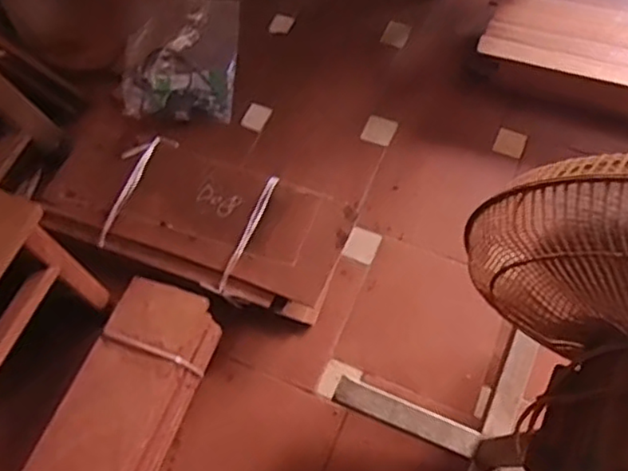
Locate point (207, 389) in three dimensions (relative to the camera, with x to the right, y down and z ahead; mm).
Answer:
(-211, 307, 1268)

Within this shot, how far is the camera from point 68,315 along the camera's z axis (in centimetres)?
124.0

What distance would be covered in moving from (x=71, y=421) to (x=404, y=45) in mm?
1147

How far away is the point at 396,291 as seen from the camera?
1.333 metres

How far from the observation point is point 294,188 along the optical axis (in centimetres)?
136.3

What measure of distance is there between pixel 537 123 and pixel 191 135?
0.815 m

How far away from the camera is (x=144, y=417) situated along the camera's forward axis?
1.104 meters

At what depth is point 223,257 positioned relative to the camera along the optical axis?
1.309 meters

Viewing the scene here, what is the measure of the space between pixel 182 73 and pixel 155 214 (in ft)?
1.400

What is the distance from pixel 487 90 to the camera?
1534 mm

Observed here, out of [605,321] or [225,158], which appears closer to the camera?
[605,321]

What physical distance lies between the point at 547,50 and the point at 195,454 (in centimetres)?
114.3

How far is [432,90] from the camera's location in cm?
157.2

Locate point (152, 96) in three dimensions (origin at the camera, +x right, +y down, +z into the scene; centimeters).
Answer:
(-40.0, -34.4, 156.9)

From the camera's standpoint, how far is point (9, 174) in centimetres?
140.4

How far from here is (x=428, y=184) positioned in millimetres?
1428

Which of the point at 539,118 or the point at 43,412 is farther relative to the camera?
the point at 539,118

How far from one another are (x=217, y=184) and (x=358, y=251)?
0.339 metres

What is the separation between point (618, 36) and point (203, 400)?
3.947ft

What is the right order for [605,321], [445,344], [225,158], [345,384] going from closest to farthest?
[605,321] < [345,384] < [445,344] < [225,158]

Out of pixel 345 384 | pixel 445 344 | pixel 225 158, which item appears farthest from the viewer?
pixel 225 158

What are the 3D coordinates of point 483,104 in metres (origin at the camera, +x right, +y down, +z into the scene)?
(0.413, -0.321, 1.539)

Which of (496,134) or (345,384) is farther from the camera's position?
(496,134)
